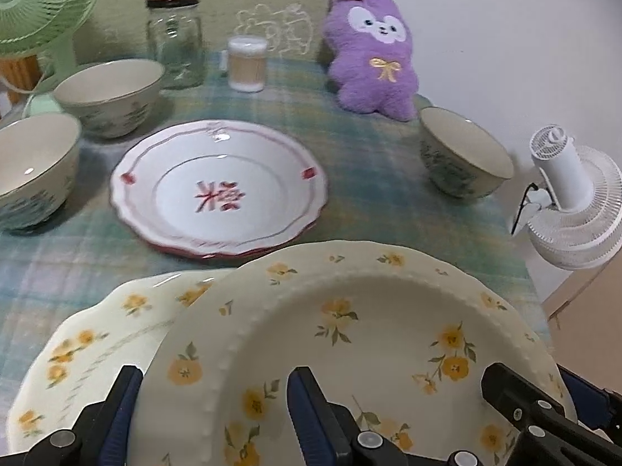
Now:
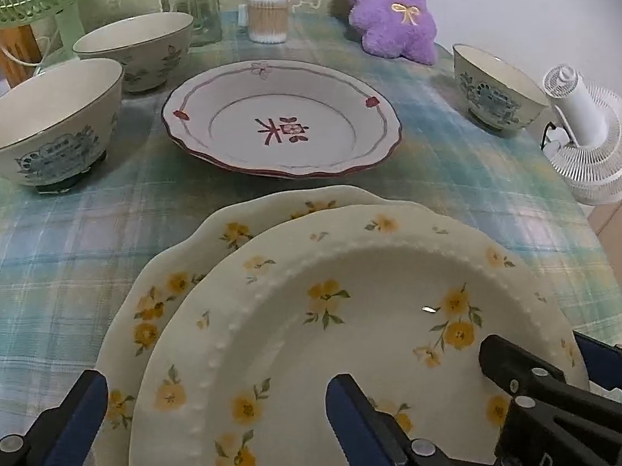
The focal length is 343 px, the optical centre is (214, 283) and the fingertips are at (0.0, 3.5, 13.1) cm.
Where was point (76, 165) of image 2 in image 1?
[35, 217]
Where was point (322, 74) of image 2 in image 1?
[272, 139]
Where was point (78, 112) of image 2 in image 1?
[35, 178]
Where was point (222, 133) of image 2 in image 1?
[165, 195]
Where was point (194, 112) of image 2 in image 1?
[142, 174]
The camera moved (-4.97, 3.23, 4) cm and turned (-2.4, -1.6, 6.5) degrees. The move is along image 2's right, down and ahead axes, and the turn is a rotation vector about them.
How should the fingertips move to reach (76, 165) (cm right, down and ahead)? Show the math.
Match in image 1: (35, 217)
Lens distortion: too large to triangulate
Depth ~ 20.4 cm
Right of the camera ~ -9.2 cm
Down from the camera ~ -7.8 cm
Offset = (right, down, depth) - fingertips = (-9.2, -7.8, 20.4) - (0.0, 3.5, 13.1) = (-9.2, -11.3, 7.3) cm
Between the fingers? no
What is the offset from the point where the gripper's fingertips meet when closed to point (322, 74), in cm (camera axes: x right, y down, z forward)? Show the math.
Match in image 1: (272, 139)
Lens distortion: too large to triangulate
Depth ~ 25.2 cm
Right of the camera ~ 9.6 cm
Down from the camera ~ -18.6 cm
Offset = (right, down, depth) - fingertips = (9.6, -18.6, 25.2) - (0.0, 3.5, 13.1) = (9.6, -22.1, 12.1) cm
Between the fingers? no
